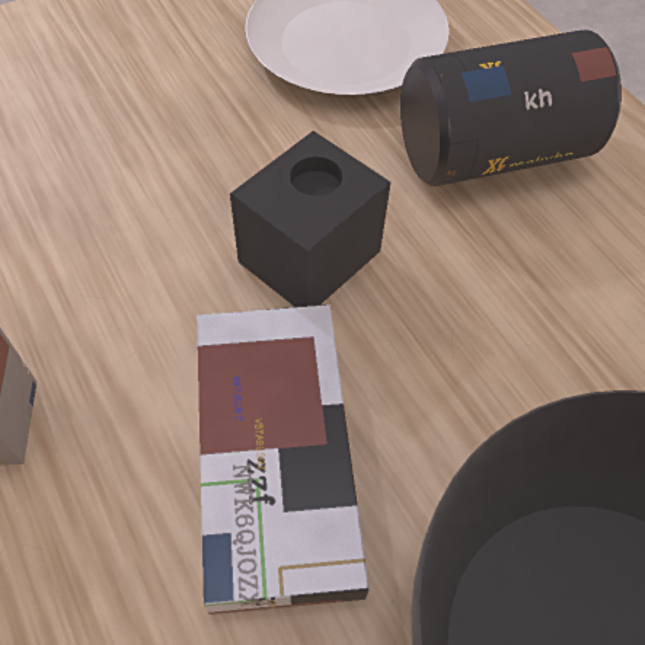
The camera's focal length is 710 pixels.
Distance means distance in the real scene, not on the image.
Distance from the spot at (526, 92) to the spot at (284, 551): 27.8 centimetres
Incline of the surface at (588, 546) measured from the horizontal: 0 degrees
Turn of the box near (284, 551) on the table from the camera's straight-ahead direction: 8 degrees
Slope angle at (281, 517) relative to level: 0 degrees
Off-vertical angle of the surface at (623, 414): 5 degrees
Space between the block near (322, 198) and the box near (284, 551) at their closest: 0.7 centimetres
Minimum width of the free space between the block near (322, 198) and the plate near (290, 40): 8.1 centimetres
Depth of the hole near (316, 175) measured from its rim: 1.0 centimetres
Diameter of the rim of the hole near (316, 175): 2.8 centimetres
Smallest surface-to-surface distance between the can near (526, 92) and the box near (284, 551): 10.7 centimetres
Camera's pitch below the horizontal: 57 degrees
